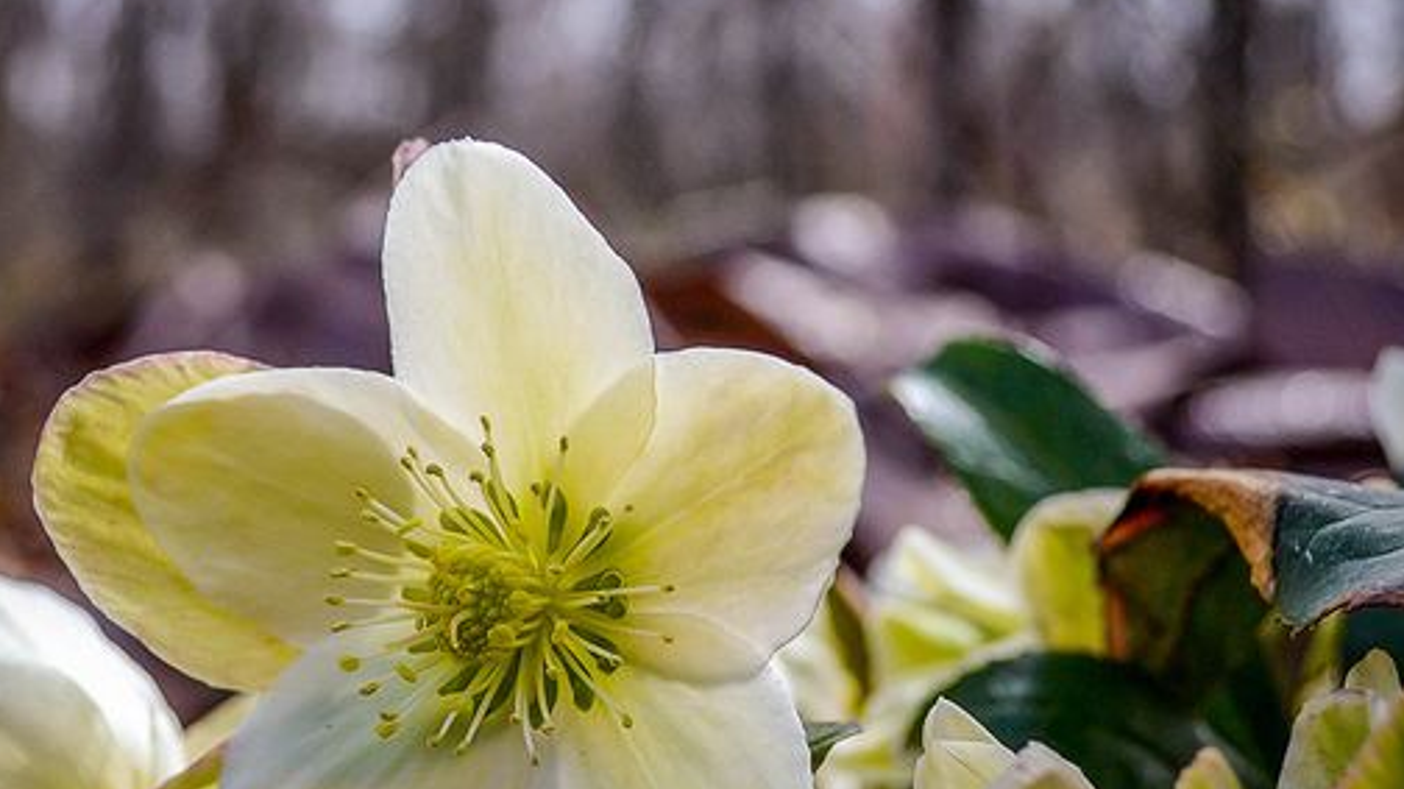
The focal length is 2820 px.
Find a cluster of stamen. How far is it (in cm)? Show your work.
Position in the image: (486, 603)
Opposite edges: (341, 542), (622, 659)
Size in pixels = √((622 − 341)² + (659 − 542)²) = 304 px
Physical size ≈ 2.7 cm
Distance from the camera = focal length × physical size ÷ size in pixels = 2820 × 2.7 ÷ 304 = 25.0 cm
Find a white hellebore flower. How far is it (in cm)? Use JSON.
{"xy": [480, 595], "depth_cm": 25.4}
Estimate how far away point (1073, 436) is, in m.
0.320
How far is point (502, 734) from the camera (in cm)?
24.9
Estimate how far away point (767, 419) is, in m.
0.237
